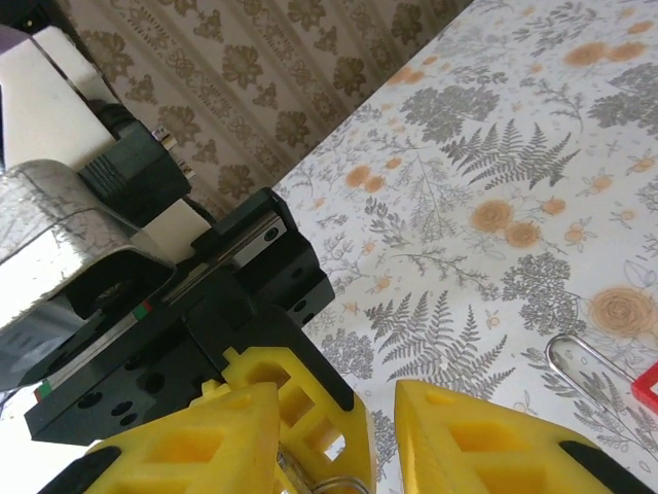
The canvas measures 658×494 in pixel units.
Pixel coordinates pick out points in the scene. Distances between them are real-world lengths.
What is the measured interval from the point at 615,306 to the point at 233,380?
30.5cm

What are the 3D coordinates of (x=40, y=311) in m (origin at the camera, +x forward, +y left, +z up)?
(0.079, 0.058, -0.013)

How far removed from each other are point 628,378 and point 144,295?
299 millimetres

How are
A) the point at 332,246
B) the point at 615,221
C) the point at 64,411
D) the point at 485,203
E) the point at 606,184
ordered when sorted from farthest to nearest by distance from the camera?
the point at 332,246, the point at 485,203, the point at 606,184, the point at 615,221, the point at 64,411

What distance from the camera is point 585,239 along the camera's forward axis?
34.1cm

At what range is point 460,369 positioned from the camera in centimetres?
33.7

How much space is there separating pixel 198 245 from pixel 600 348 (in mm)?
295

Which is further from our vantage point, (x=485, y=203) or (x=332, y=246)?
(x=332, y=246)

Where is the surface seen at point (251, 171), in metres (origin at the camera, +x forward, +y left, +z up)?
(0.740, 0.149, 0.139)

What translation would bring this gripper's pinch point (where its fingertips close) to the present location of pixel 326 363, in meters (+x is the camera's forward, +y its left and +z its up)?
(0.024, 0.003, 0.002)

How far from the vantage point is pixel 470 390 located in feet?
1.062

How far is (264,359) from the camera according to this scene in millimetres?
116

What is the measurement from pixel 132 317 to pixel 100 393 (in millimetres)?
23

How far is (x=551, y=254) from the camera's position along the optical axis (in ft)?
1.148

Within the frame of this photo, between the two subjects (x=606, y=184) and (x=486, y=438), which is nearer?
(x=486, y=438)

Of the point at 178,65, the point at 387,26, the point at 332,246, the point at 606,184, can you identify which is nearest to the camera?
the point at 606,184

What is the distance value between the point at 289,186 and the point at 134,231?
0.581 m

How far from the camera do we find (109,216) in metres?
0.074

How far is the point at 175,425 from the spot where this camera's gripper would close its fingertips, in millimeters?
37

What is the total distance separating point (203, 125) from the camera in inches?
26.20

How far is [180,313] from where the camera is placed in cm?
11.9

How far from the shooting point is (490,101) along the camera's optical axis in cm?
50.5

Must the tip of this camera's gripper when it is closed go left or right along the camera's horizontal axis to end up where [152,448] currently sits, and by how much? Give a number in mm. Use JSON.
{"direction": "left", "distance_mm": 30}

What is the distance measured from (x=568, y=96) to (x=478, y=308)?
0.269 metres

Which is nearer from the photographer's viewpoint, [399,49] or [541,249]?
[541,249]

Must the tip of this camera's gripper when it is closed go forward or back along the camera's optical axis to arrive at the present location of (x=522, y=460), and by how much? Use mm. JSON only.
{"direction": "back", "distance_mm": 35}

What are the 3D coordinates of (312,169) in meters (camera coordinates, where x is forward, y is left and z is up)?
(0.649, 0.032, 0.125)
